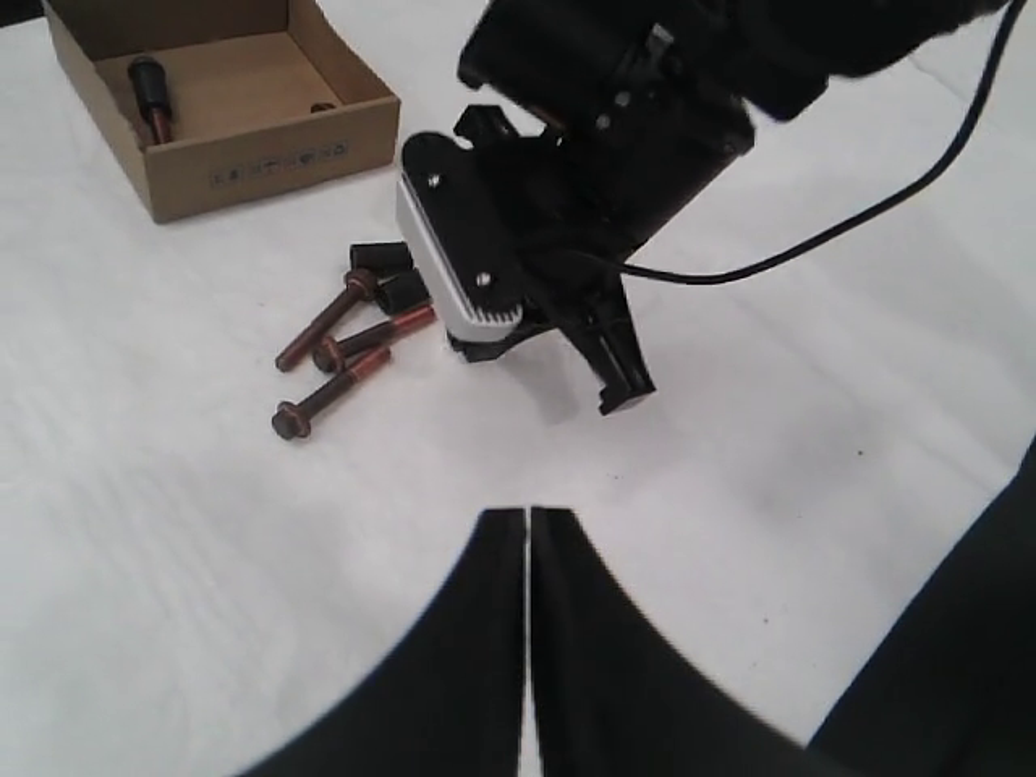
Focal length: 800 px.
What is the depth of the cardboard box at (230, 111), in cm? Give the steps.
Real size ≈ 16.8 cm
Edges: (88, 111), (399, 111)
Size in pixels = 399 - 88 = 311 px
Distance from the camera = focal length × real size / size in pixels = 800 × 16.8 / 311 = 43.2 cm
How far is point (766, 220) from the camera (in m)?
0.553
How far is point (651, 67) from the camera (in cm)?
25.3
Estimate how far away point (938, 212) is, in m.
0.609
